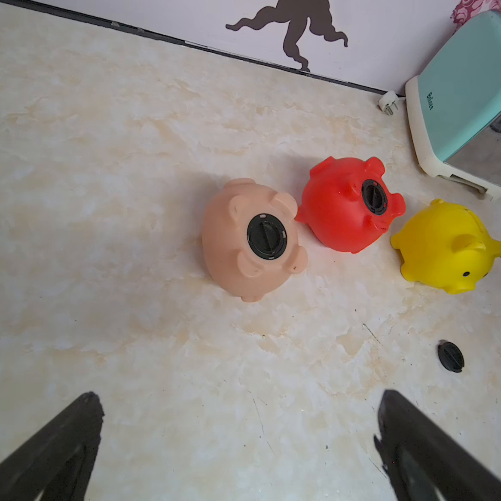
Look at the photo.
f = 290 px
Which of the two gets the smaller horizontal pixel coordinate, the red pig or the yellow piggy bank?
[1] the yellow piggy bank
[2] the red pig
[2]
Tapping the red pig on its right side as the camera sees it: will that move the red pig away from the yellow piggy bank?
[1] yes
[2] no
[1]
